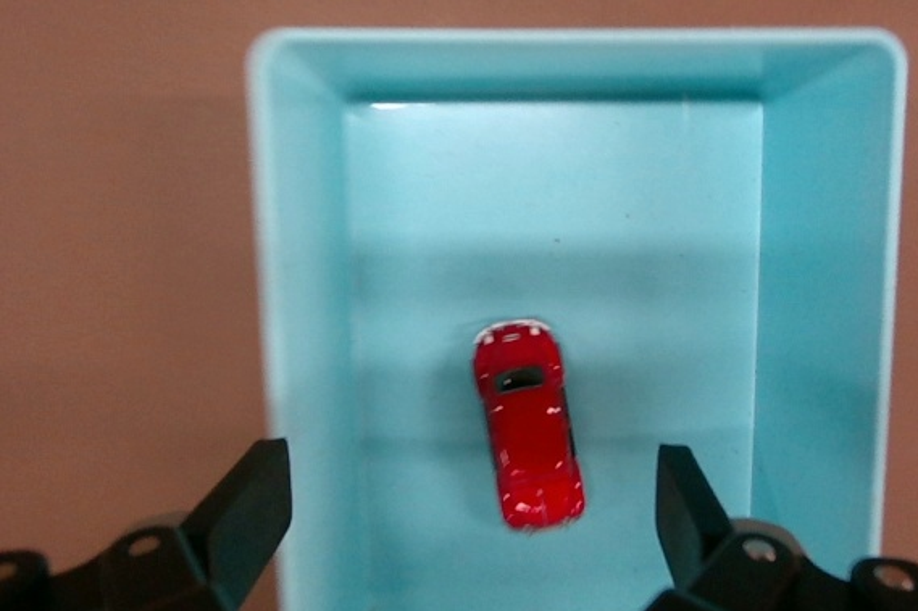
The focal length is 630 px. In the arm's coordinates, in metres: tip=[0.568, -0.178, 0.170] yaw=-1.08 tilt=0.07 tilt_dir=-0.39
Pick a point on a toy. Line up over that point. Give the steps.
Toy: at (526, 421)
Going straight down, the gripper lands at: (480, 321)
Error right in the picture: about 0.020 m
Error up in the picture: about -0.038 m
Picture right, in the arm's axes = (cos(yaw), sin(yaw)) = (cos(-1.08), sin(-1.08)) = (0.471, -0.882)
Picture up, in the arm's axes = (-sin(yaw), cos(yaw)) = (0.882, 0.471)
Move = error right * picture right + error up * picture up = 0.020 * (0.471, -0.882) + (-0.038) * (0.882, 0.471) = (-0.024, -0.036) m
New position = tip + move = (0.568, -0.178) + (-0.024, -0.036) = (0.544, -0.214) m
Distance to move = sqrt((-0.024)^2 + (-0.036)^2) = 0.043 m
Lined up before moving (within 0.02 m)? 0.043 >= 0.02, so no
